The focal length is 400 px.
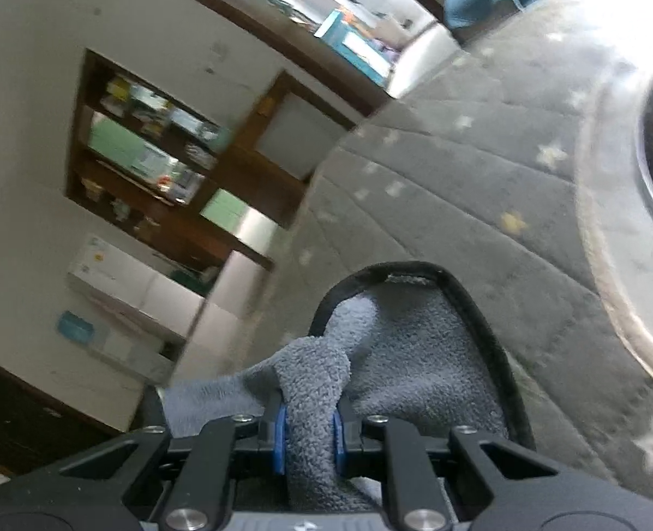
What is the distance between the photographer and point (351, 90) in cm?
228.9

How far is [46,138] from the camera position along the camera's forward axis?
3.159 metres

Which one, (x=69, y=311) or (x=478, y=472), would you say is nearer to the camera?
(x=478, y=472)

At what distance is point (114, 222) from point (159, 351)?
1.497 metres

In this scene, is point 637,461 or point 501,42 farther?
point 501,42

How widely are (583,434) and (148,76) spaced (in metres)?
3.071

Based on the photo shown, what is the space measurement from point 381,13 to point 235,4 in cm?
212.2

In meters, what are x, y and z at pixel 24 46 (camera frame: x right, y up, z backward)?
(-2.390, 1.876, -2.271)

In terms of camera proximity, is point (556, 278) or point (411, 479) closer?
point (411, 479)

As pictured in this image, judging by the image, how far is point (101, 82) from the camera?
8.937 feet

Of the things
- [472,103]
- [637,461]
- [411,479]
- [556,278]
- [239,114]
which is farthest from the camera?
[239,114]

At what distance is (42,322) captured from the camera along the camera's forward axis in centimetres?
342.8

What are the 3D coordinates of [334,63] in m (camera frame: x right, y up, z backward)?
(0.062, 1.241, -2.290)

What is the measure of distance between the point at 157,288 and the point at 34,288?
1.393 metres

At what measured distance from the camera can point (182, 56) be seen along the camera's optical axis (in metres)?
2.320

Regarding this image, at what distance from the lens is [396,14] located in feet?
11.560

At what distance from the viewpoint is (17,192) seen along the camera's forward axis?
11.442 feet

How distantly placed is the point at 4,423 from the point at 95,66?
11.564 feet

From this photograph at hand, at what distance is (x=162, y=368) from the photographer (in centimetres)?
398.2

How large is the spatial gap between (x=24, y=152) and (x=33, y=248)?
1050mm

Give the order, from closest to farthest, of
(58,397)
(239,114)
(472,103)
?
(472,103), (239,114), (58,397)

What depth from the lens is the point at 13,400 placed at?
3.107 m

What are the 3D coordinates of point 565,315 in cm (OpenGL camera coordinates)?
(12.3, -2.3, -18.3)
